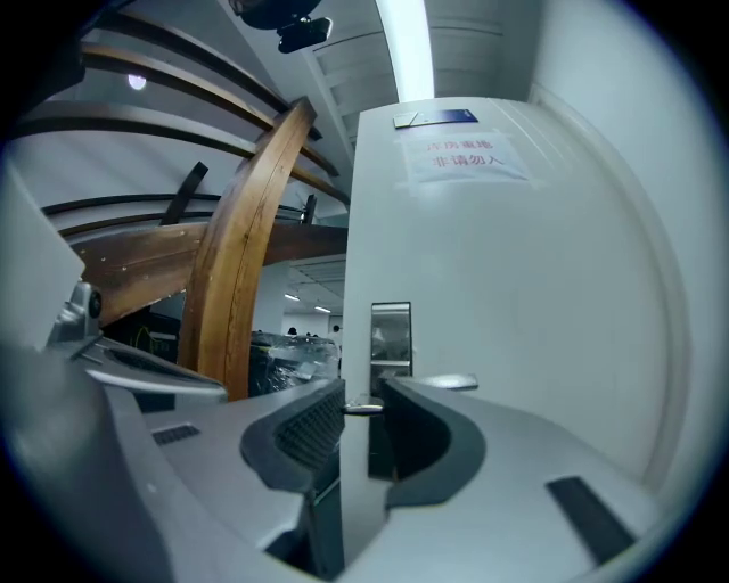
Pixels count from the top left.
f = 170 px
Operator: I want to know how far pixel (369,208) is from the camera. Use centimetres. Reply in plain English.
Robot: Along the camera's viewing axis, pixel (369,208) is 36.7 cm out.
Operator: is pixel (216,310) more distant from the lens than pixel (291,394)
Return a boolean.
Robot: true
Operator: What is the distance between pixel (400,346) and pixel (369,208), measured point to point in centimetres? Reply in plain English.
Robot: The estimated distance from pixel (369,208) to pixel (400,346) is 29.8 cm.
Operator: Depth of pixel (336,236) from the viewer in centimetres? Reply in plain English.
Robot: The camera is separated from pixel (336,236) by 137.5 cm.
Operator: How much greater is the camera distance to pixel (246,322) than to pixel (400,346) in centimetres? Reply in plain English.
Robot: The front-to-back separation from pixel (400,346) back to pixel (246,322) is 14.0 cm.
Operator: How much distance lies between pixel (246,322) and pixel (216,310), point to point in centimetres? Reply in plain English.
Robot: The actual distance between pixel (246,322) and pixel (216,310) is close to 9.3 cm.
